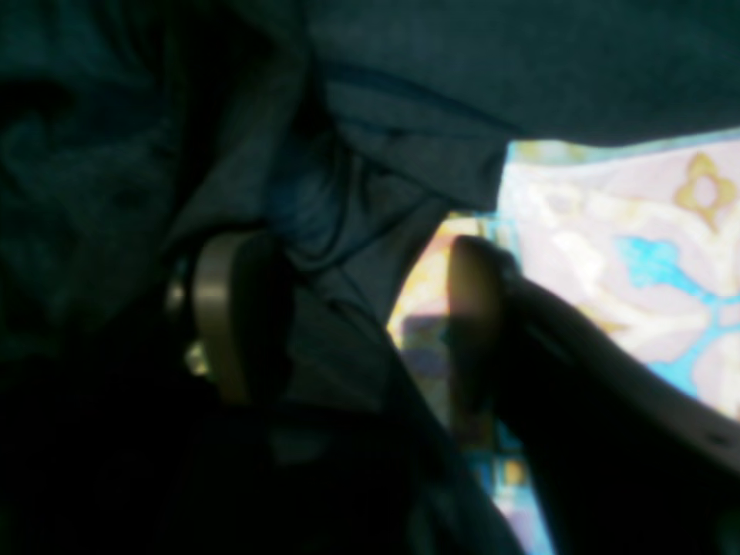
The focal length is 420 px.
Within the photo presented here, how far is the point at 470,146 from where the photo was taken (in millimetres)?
103

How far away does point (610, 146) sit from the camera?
0.105 metres

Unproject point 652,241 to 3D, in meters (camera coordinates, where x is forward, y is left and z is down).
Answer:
(0.105, -0.069, -0.009)

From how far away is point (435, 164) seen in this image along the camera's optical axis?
0.103m

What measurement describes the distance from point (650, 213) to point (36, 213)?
166 millimetres

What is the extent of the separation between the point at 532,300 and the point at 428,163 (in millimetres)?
42

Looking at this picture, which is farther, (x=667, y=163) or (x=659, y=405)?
(x=667, y=163)

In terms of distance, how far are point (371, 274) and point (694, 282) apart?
0.077 m

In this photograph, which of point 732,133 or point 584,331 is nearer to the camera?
point 584,331

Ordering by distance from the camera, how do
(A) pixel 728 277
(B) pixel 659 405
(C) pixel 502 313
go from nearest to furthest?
(B) pixel 659 405, (C) pixel 502 313, (A) pixel 728 277

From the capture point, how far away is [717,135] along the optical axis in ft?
0.329

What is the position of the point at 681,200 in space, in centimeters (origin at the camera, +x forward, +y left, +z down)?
(10.4, -7.5, -1.8)

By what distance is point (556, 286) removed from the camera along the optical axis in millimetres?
110

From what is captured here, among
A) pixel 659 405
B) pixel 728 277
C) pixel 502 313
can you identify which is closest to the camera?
pixel 659 405

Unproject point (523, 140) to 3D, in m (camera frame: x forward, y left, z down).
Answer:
(0.103, -0.037, -0.033)

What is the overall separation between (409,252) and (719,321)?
0.243ft

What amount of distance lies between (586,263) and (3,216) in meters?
0.164

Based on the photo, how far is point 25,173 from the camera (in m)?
0.119

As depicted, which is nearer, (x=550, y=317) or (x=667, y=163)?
(x=550, y=317)

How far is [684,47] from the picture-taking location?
0.295ft

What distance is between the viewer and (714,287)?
102mm

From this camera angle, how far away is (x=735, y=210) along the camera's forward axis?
10.2cm
